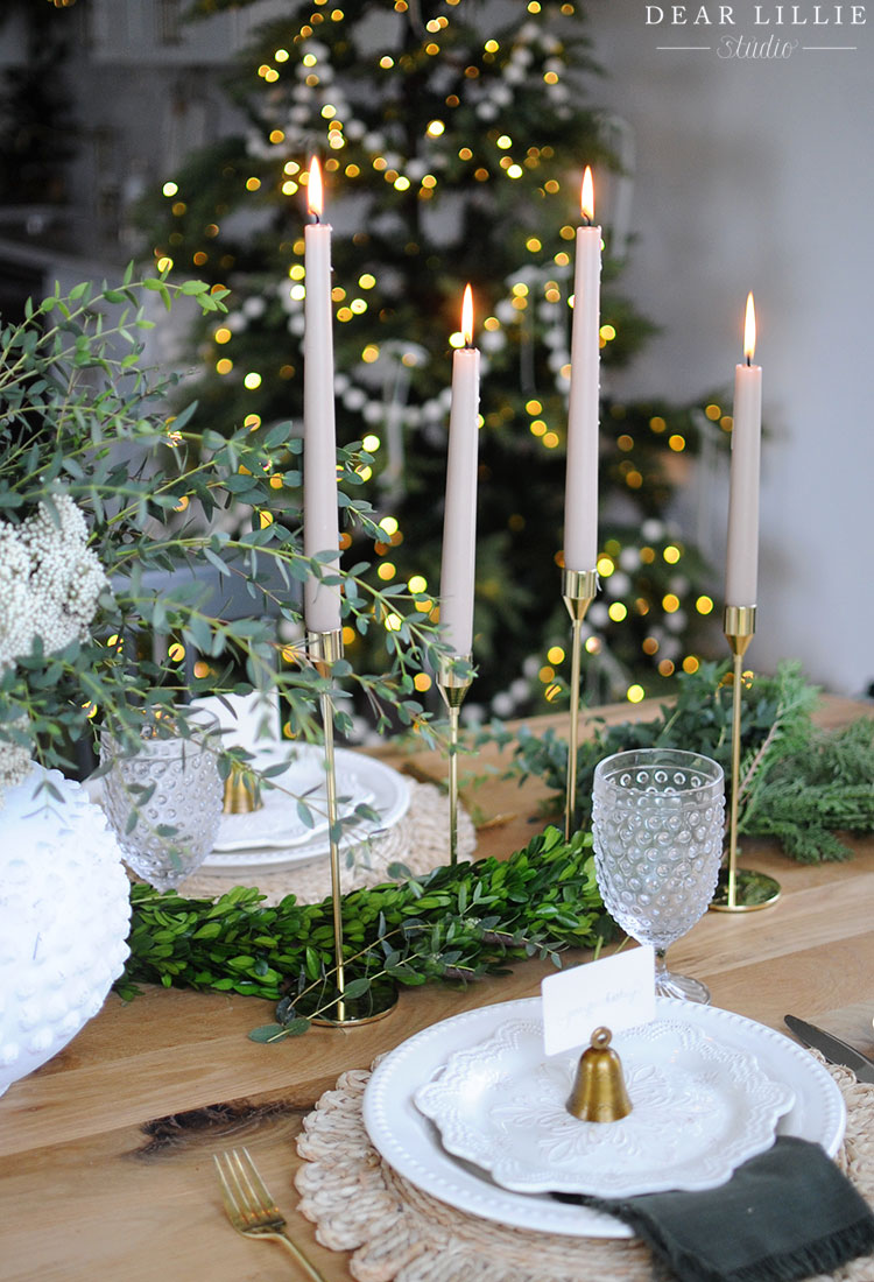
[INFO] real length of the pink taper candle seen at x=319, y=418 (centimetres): 31
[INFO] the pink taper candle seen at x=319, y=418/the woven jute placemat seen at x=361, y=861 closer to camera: pink taper candle
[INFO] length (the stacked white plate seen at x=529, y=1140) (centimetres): 28
